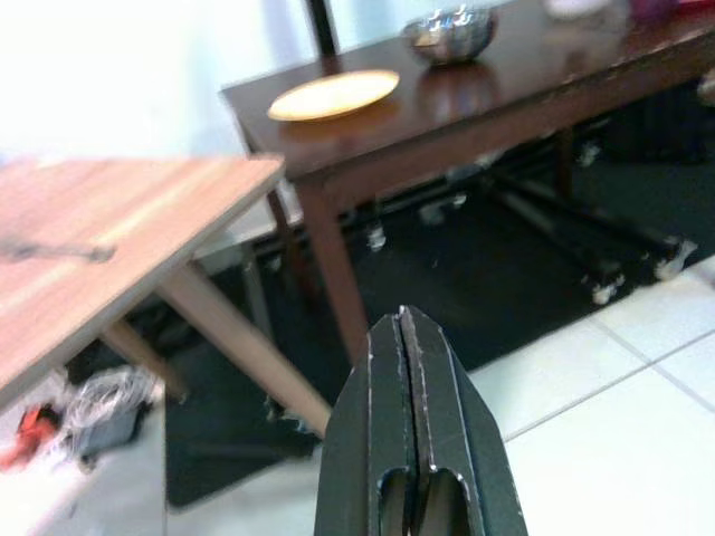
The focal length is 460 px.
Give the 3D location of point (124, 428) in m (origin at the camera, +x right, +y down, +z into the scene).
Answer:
(-0.577, 0.404, 1.097)

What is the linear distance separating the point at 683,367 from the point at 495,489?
1.122 m

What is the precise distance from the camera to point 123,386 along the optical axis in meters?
1.212

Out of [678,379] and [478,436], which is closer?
[478,436]

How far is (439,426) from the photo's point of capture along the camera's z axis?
7.2 centimetres

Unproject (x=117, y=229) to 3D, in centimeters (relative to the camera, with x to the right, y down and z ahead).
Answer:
(-25.0, -3.4, 46.4)

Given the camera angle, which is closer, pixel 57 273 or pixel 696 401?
pixel 57 273

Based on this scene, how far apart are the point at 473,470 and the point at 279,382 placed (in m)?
0.633

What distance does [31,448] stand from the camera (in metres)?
1.139

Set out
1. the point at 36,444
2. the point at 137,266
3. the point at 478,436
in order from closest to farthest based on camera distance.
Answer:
the point at 478,436, the point at 137,266, the point at 36,444

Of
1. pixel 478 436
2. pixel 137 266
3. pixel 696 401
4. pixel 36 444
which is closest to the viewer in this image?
pixel 478 436

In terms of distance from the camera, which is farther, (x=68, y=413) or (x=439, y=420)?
(x=68, y=413)

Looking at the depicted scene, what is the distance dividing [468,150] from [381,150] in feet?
0.414

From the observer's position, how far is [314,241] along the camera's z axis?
22.86 inches

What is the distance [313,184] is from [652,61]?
1.624 feet

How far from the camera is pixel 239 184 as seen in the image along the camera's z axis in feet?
1.617

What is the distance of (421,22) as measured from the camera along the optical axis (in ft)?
2.696

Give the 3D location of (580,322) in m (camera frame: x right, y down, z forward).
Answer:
(0.539, 0.146, 1.114)

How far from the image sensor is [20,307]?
37.6 cm

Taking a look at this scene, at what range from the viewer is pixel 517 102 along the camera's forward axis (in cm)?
57.6

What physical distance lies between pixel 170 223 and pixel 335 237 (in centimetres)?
21.0

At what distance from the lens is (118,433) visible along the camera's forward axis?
108.8 centimetres

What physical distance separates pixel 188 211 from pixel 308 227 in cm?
15.3
